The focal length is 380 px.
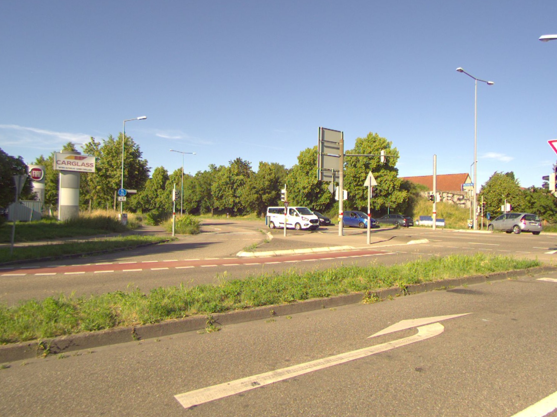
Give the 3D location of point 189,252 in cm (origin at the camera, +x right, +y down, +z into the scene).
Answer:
(-343, 162, 1429)

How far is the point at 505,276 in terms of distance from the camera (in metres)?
9.46

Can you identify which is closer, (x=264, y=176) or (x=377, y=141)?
(x=377, y=141)

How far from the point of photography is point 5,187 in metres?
18.9

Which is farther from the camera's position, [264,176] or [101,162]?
[264,176]

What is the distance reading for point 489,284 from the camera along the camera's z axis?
8260mm

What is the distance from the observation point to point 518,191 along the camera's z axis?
63.9 meters

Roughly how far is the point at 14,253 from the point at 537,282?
14.9 metres

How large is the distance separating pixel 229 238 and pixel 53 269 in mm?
11708

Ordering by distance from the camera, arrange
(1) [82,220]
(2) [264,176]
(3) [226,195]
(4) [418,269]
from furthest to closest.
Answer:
1. (3) [226,195]
2. (2) [264,176]
3. (1) [82,220]
4. (4) [418,269]

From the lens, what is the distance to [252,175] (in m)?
73.0

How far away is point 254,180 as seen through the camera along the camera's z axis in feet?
237

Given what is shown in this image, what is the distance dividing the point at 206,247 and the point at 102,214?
12.8m

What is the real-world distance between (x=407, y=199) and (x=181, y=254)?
49.3 m

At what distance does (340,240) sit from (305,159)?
42.7m

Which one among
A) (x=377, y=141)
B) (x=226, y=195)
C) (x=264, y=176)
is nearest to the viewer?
(x=377, y=141)

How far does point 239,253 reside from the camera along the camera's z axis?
14.2 m

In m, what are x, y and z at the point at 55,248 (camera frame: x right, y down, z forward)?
(-8.12, 1.39, 13.14)

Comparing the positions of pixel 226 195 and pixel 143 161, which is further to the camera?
pixel 226 195

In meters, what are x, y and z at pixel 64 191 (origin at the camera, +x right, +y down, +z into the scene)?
(-18.38, -1.40, 31.06)

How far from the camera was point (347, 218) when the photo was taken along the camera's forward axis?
36382 millimetres

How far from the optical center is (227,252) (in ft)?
46.3

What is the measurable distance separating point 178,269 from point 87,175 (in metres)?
33.2
